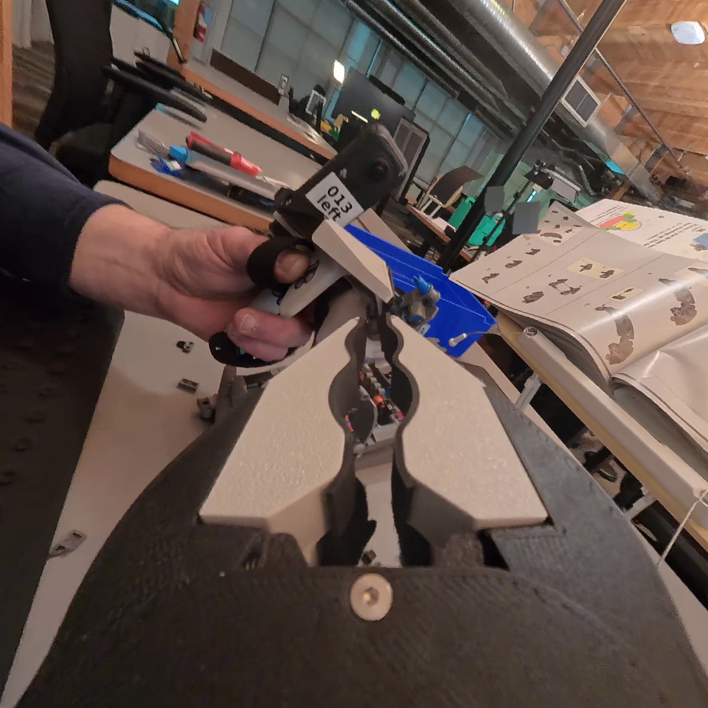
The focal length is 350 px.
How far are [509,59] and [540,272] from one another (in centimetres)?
565.3

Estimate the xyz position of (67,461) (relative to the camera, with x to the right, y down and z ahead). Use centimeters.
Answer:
(-17.5, 6.6, 23.1)

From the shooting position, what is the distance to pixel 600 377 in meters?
0.31

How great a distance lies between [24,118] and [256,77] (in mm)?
2874

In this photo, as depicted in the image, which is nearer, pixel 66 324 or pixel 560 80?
pixel 66 324

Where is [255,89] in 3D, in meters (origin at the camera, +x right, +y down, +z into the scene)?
(-1.113, -3.066, 4.157)

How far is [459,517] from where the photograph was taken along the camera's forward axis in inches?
2.50

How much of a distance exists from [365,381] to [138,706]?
1.091 feet

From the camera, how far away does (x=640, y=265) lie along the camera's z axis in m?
0.38

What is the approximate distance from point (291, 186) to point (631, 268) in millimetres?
921

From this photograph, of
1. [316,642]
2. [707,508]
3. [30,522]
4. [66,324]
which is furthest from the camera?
[66,324]

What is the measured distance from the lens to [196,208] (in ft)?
2.13

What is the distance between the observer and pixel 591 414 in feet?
0.99

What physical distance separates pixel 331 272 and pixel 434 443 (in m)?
0.13

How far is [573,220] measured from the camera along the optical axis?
464 mm

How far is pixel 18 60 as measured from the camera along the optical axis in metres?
3.07

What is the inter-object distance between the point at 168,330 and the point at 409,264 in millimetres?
529

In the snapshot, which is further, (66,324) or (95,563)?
(66,324)

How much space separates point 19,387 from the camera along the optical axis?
24.4cm

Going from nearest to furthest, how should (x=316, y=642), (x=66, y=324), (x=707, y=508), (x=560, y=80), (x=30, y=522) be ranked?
(x=316, y=642)
(x=30, y=522)
(x=707, y=508)
(x=66, y=324)
(x=560, y=80)

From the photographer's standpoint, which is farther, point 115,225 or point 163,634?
point 115,225

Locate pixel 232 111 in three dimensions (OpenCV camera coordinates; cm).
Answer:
(-59.0, -120.3, 179.0)

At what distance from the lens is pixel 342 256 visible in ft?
0.58
